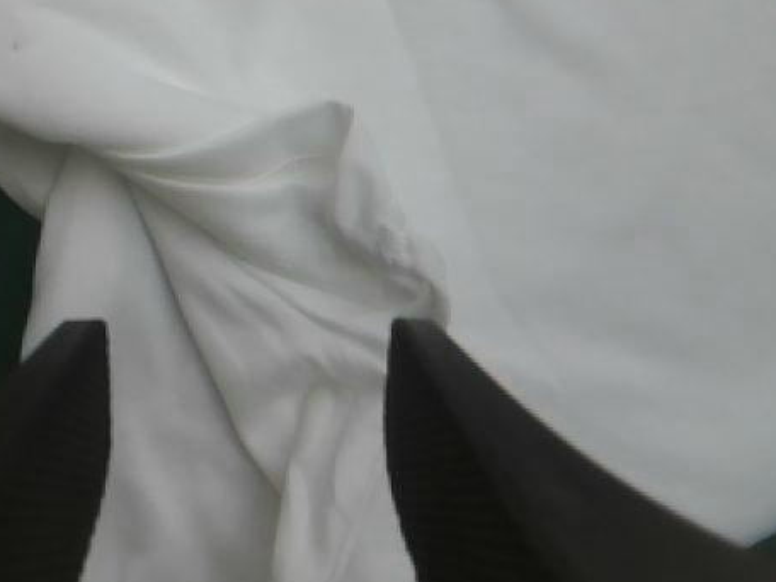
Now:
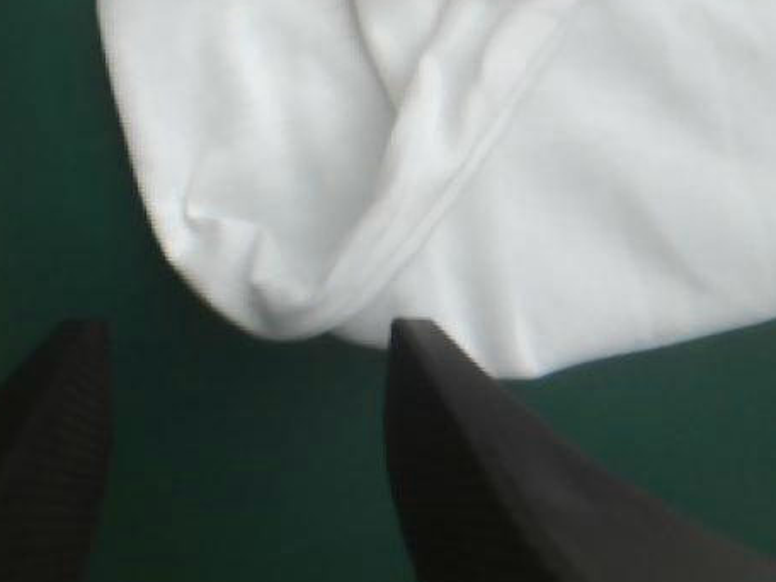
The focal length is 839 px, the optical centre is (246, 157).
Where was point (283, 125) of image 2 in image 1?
[189, 525]
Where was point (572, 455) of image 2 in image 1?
on the gripper
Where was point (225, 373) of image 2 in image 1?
out of view
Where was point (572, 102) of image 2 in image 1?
hidden
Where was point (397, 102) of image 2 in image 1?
[278, 494]
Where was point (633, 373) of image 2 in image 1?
out of view
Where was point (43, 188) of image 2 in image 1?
out of view
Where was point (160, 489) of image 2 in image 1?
out of view
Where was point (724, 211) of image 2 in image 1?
hidden
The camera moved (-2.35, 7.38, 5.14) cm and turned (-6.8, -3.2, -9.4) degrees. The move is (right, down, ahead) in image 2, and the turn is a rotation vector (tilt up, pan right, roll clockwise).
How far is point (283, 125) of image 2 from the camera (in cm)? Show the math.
Match in image 1: (189, 525)
Lens distortion: small
Corrected for the turn = (189, 525) rotated by (6.8, 3.2, 9.4) degrees = (189, 401)
Shift in y = 401 − 125 = 276 px
Pixels from centre = 401 − 157 = 244 px
Depth = (focal length × move down − pixels from centre × move ahead) / shift = (839 × 7.38 − 244 × 5.14) / 276 = (6191.82 − 1254.16) / 276 = 4937.66 / 276 = 17.9 cm
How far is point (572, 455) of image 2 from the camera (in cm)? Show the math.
Match in image 1: it moves with the camera, so can't triangulate
Depth ≈ 8.2 cm
